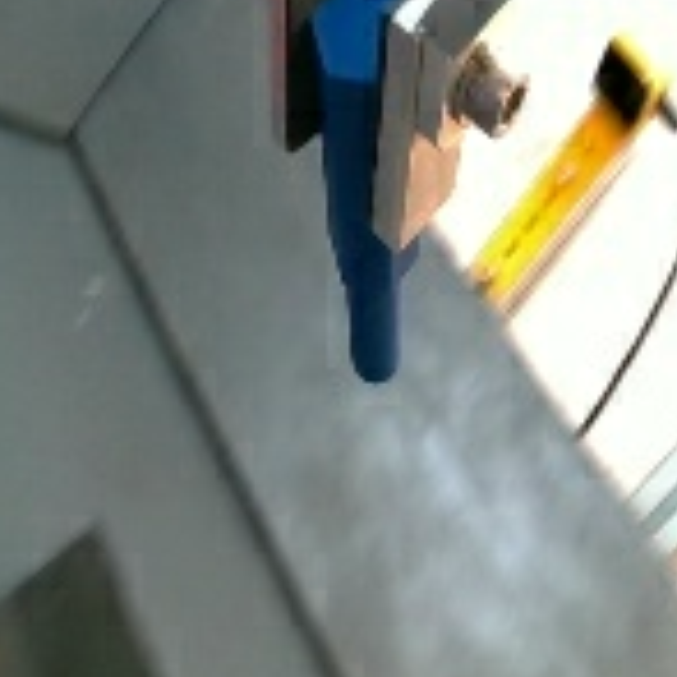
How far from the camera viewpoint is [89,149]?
0.538 meters

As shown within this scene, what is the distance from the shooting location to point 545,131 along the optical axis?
0.590m

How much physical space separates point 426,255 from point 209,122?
18.5 cm

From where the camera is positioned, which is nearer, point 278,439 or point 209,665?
point 209,665

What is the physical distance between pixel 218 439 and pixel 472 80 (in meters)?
0.373

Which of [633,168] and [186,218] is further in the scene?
[633,168]

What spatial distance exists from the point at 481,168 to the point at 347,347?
20.1cm

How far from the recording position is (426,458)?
0.464m

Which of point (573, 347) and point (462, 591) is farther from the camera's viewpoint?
point (573, 347)

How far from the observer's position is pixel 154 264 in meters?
0.503

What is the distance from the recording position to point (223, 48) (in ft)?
1.921

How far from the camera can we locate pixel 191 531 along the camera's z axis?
1.304ft

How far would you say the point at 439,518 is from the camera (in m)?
0.449

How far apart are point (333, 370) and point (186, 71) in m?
0.233

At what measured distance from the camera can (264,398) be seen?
47.0 centimetres

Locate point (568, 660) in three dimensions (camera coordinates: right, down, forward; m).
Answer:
(0.132, 0.139, 0.424)

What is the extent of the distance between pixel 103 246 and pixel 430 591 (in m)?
0.279

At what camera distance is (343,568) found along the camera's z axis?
1.416 feet

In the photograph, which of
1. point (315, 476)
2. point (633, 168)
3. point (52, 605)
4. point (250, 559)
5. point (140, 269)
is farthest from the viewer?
point (633, 168)

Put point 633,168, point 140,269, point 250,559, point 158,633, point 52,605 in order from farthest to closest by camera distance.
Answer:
point 633,168 > point 140,269 > point 250,559 > point 158,633 > point 52,605

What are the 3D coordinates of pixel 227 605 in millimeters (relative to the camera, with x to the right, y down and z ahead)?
(-59, 107, 387)

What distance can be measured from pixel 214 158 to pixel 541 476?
28.9cm

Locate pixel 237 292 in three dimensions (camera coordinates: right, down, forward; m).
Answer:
(-0.070, -0.024, 0.498)
